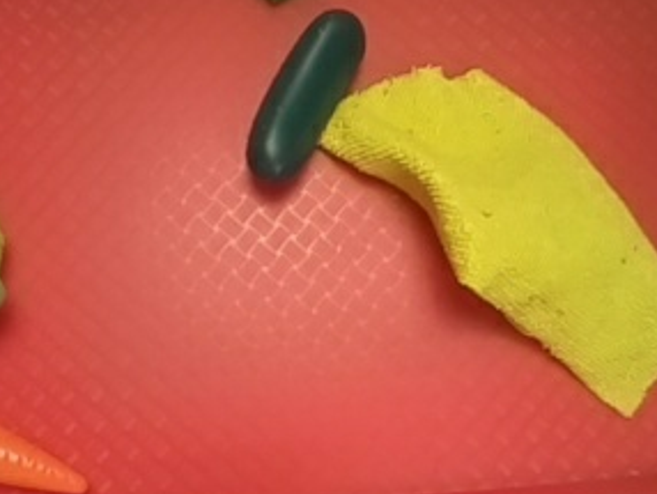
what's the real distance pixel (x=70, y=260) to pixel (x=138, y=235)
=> About 2.8 centimetres
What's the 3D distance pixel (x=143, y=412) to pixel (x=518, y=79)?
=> About 19.7 centimetres
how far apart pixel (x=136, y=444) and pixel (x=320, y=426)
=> About 7.0 centimetres
